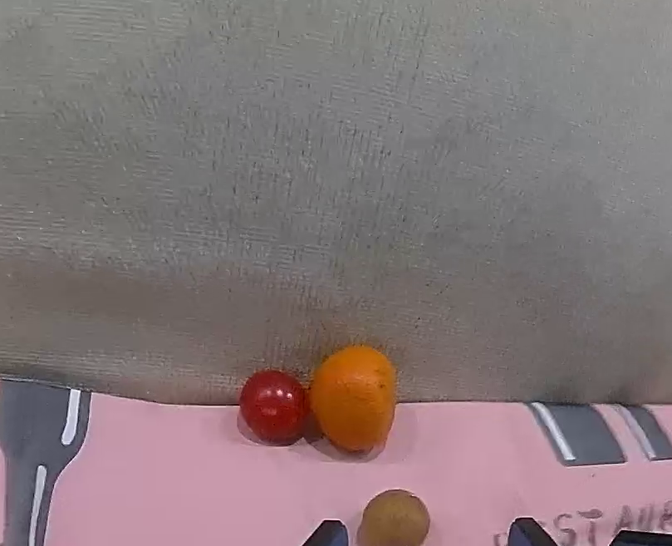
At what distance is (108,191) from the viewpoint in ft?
0.749

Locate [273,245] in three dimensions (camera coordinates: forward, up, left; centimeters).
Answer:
(24.9, 1.1, 2.5)

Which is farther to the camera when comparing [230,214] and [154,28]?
[230,214]

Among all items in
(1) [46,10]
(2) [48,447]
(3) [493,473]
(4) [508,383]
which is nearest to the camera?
(1) [46,10]

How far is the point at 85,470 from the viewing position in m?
0.223

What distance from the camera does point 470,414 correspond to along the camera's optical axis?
288 millimetres

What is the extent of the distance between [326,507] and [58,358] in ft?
0.434

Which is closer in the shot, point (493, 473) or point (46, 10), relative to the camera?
point (46, 10)

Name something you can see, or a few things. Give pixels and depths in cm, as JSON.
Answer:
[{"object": "grey sofa backrest", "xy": [343, 123], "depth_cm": 23.6}, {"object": "small brown round fruit", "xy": [394, 523], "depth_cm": 21.2}]

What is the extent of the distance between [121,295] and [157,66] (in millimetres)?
92

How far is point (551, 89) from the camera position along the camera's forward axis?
245mm

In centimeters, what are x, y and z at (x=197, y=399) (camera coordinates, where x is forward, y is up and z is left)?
(27.1, -5.5, 6.3)

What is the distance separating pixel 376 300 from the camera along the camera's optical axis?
10.49 inches

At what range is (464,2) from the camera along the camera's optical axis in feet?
0.749

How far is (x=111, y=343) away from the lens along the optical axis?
0.253m

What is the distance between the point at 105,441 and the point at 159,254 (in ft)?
0.261

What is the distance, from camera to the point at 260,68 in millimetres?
224

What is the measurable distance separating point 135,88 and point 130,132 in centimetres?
1.7
